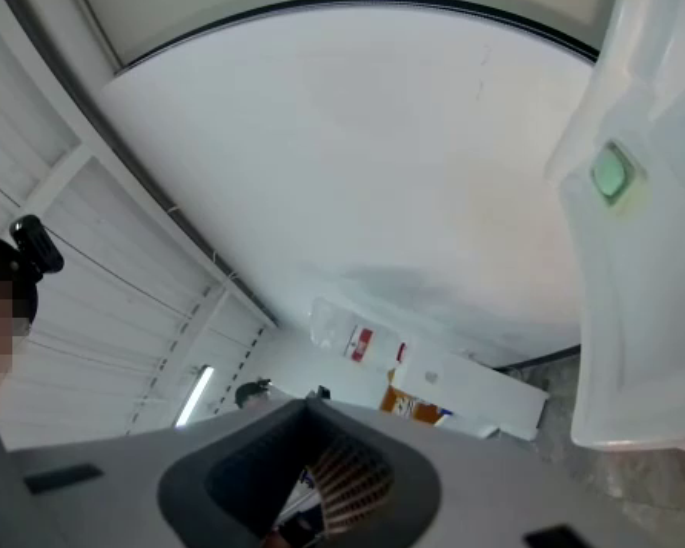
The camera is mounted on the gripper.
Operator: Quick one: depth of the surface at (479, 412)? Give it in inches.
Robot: about 39.7 in
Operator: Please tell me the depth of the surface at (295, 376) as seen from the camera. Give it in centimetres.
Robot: about 368.9 cm
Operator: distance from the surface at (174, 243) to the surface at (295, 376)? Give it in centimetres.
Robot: about 293.1 cm
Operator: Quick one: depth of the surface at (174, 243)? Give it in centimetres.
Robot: about 172.1 cm
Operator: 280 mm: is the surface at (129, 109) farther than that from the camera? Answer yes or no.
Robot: yes
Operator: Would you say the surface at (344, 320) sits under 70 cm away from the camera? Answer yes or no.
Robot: no
